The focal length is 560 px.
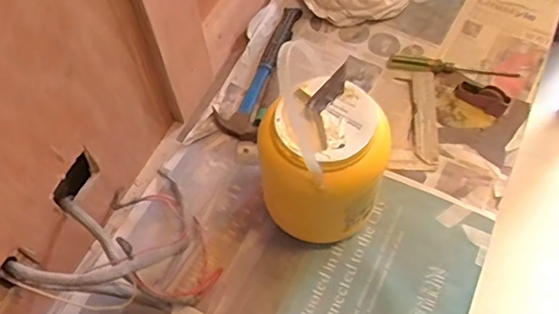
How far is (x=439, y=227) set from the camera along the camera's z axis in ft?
2.430

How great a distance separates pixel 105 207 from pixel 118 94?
173mm

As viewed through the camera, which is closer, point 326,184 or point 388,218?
point 326,184

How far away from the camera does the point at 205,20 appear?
837mm

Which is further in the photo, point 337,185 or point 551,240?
point 551,240

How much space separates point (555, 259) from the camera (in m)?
1.315

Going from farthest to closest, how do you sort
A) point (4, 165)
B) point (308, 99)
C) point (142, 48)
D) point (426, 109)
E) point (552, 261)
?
point (552, 261)
point (426, 109)
point (142, 48)
point (308, 99)
point (4, 165)

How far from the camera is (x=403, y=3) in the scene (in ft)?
2.960

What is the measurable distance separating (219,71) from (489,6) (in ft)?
1.430

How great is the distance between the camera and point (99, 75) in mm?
674

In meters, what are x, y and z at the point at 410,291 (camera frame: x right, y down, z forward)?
(0.166, 0.171, 0.710)

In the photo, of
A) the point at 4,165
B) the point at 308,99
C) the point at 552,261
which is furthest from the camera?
the point at 552,261

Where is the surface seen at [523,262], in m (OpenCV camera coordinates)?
(0.587, 0.255, 1.344)

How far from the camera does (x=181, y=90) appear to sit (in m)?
0.861

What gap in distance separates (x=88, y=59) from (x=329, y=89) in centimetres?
28.0

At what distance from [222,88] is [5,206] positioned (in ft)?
1.334

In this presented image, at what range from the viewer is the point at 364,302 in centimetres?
71.4

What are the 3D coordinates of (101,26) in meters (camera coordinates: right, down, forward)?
(-0.206, -0.151, 0.646)

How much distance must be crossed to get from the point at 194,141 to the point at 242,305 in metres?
0.266

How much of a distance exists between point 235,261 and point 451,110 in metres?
0.382

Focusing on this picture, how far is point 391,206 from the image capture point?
76.4 cm

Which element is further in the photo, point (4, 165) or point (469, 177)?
point (469, 177)

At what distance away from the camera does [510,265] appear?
135.1 cm
